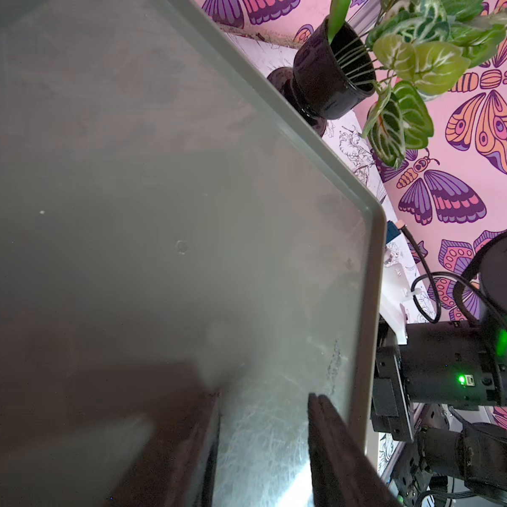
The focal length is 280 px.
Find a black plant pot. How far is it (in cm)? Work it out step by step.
Position in the image: (316, 87)
Edge pixels: (302, 45), (356, 104)
Size in the image = sqrt((356 - 302)**2 + (104 - 45)**2) = 80 px
Physical size ~ 8.6 cm
Depth = focal length * physical size / size in the image = 280 * 8.6 / 80 = 30.1 cm
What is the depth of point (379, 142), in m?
0.283
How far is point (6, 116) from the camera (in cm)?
8.5
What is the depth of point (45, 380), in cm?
7.5
